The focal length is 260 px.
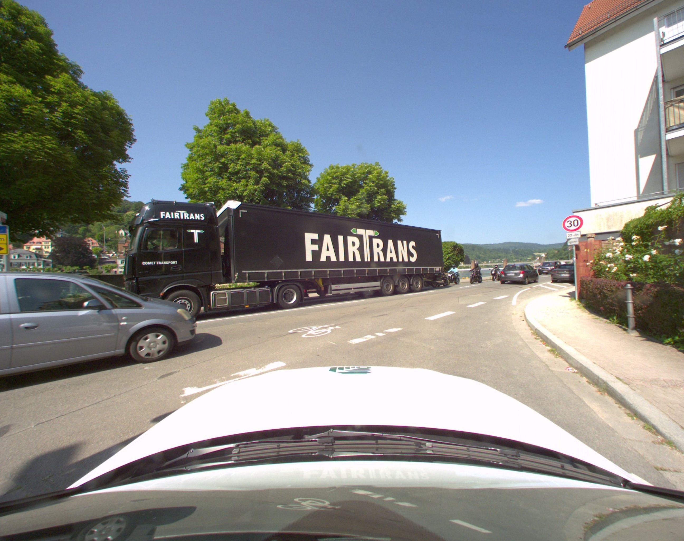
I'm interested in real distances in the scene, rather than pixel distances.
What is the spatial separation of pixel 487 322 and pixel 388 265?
7698 millimetres

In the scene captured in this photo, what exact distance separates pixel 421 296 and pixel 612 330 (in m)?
8.01

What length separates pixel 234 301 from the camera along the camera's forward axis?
29.8 ft

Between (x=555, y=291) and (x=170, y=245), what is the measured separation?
1743 centimetres

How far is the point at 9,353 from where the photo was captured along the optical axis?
3.41 meters

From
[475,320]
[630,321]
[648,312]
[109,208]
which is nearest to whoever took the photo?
[648,312]

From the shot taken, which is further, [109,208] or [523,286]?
[523,286]

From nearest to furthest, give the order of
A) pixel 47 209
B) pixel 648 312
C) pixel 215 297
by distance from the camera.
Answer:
pixel 648 312 → pixel 215 297 → pixel 47 209

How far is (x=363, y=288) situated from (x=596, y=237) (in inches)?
413

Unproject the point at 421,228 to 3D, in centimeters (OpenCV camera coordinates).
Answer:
(470, -252, 1621)

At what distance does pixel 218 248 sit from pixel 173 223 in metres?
1.49

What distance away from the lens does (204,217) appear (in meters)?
8.79

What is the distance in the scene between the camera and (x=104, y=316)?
13.3ft

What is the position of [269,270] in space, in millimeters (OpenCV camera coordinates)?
(-2972, 77, 9865)

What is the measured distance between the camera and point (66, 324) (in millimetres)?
3756

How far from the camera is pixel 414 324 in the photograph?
21.9 feet

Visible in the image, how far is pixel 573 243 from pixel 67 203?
72.9 feet

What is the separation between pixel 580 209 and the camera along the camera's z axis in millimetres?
9381

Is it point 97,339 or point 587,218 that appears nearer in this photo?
point 97,339

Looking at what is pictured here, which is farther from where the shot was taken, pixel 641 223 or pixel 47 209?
pixel 47 209

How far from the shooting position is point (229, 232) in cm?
910

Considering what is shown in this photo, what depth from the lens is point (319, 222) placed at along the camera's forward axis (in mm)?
11363

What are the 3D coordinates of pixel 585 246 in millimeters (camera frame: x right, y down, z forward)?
(8626, -806, 9265)
